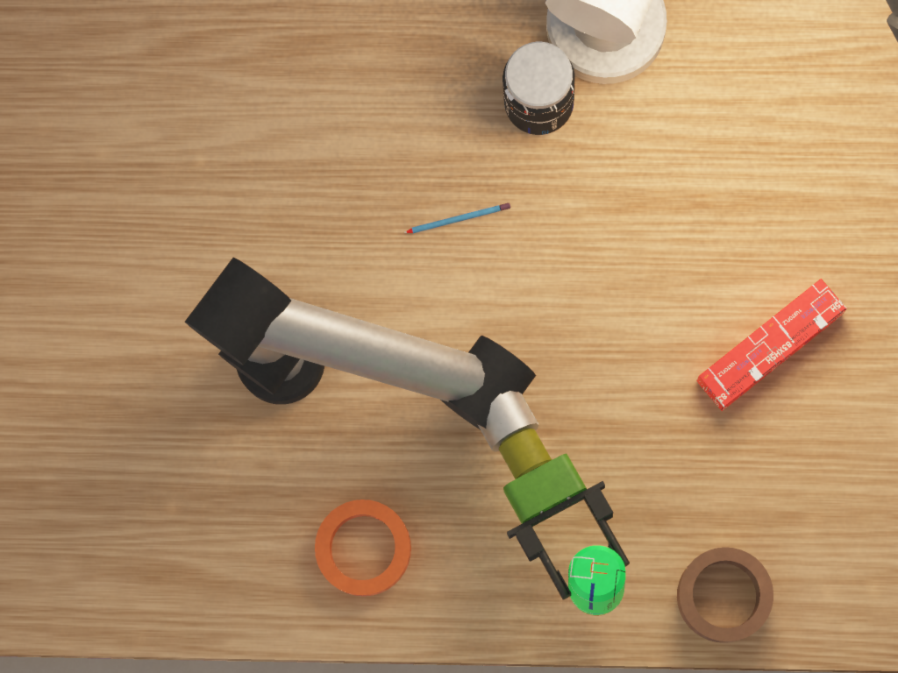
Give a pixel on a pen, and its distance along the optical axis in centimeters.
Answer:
[459,218], 254.6 centimeters

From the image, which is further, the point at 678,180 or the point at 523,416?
the point at 678,180

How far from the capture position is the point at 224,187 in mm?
2573

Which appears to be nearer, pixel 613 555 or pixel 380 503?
pixel 613 555

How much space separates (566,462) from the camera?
2383 mm

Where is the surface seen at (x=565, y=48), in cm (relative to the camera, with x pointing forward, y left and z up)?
(254.7, -13.8, 34.3)

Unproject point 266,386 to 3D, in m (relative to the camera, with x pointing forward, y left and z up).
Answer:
(2.379, 0.203, -0.056)

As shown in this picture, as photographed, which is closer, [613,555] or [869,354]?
[613,555]

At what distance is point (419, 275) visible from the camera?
8.344ft

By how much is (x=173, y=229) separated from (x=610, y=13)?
1.972ft

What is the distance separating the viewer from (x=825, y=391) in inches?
98.32

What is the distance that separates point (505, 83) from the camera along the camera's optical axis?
8.113 ft

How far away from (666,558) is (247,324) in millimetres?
588

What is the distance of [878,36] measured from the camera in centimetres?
256.8

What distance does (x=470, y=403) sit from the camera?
2.394 meters

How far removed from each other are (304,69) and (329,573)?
61.2 cm

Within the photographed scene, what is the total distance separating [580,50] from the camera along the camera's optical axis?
2546mm

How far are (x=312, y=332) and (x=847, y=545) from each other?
2.229ft

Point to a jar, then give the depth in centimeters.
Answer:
(596, 580), 230.7 centimeters
